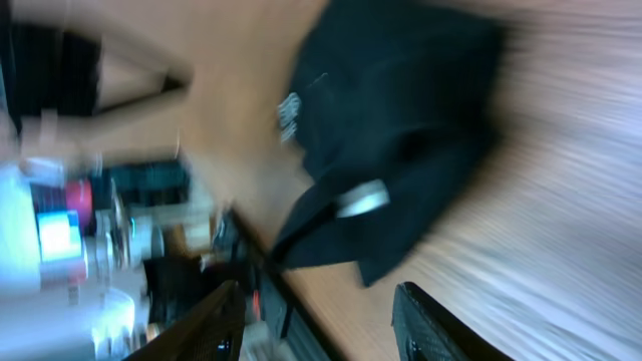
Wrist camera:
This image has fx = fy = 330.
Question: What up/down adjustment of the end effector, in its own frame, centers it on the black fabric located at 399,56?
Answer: Up by 2.2 inches

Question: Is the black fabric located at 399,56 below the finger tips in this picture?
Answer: No

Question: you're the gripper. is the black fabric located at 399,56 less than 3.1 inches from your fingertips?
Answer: No

